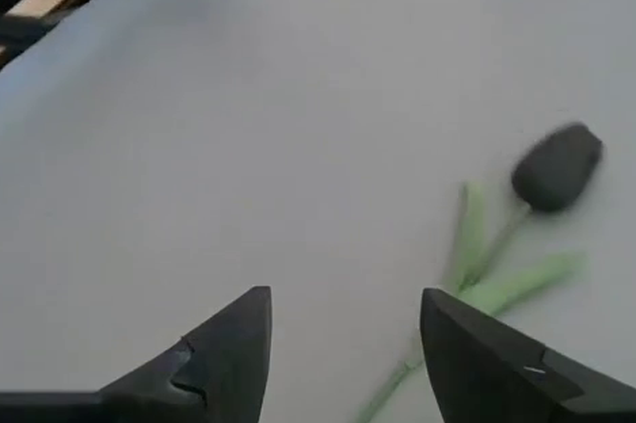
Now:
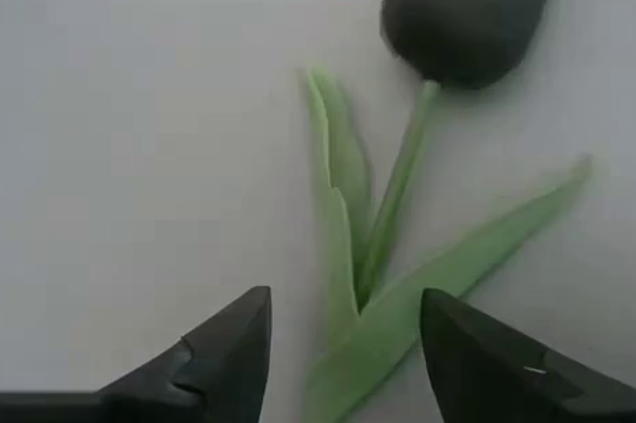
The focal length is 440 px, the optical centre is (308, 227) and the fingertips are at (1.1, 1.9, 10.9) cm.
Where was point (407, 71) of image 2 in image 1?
[516, 197]
